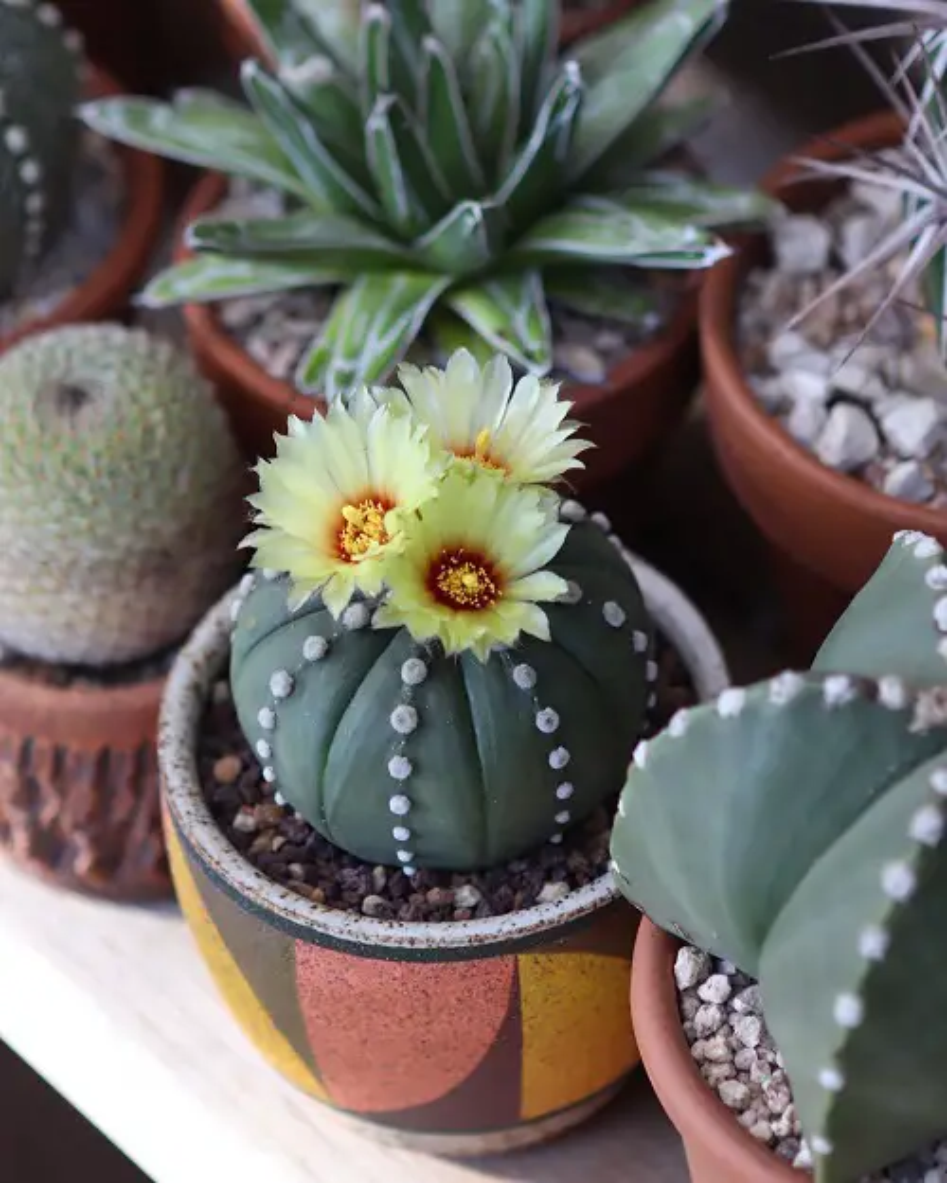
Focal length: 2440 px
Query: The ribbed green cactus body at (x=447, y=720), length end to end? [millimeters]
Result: 78 millimetres
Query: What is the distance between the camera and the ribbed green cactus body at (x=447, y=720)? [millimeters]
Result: 472 millimetres
